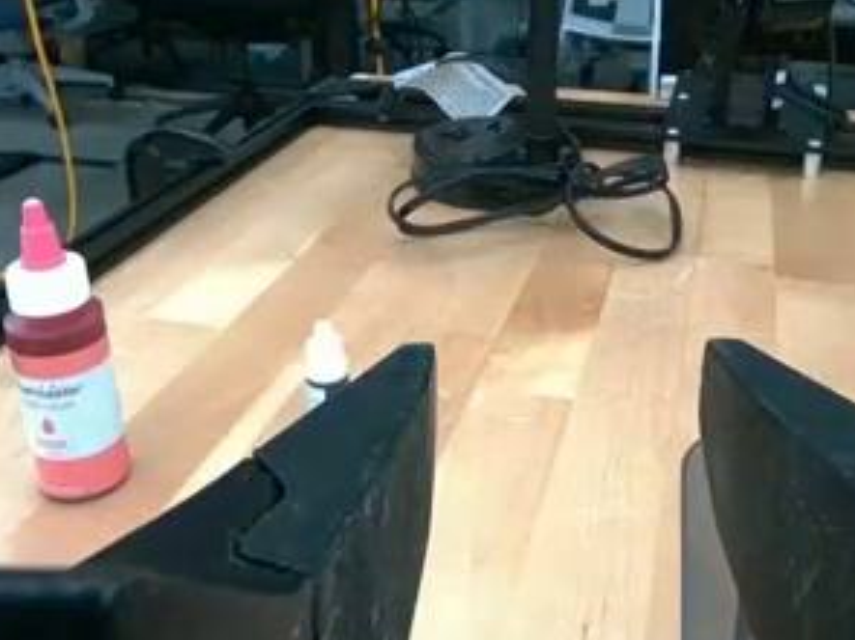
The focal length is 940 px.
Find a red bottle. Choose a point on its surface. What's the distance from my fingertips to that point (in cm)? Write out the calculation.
Where the fingertips would meet: pixel (579, 388), depth: about 11.0 cm
Red bottle: pixel (62, 389), depth: about 34.7 cm
Forward = object depth - fingertip depth = 34.7 - 11.0 = 23.7 cm
Right of the fingertips: about -17.0 cm
Down from the fingertips: about 4.2 cm
Total distance = sqrt(forward^2 + right^2 + down^2) = sqrt(23.7^2 + (-17.0)^2 + 4.2^2) = 29.5 cm
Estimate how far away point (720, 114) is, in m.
0.753
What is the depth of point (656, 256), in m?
0.578
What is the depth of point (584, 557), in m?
0.343
